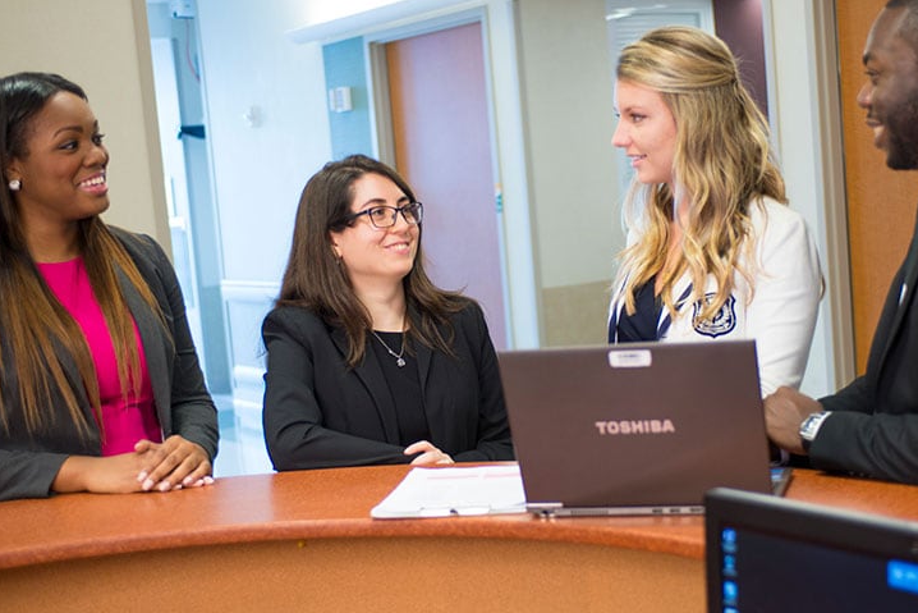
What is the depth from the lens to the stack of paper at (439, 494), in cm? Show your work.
Edge pixels: (372, 508), (526, 502)
Real size across the line of sight ≈ 24.9 cm
Size in pixels = √((526 - 372)² + (508 - 502)²) = 154 px
Focal length ≈ 1140 px
Distance from the camera = focal length × real size / size in pixels = 1140 × 24.9 / 154 = 184.3 cm
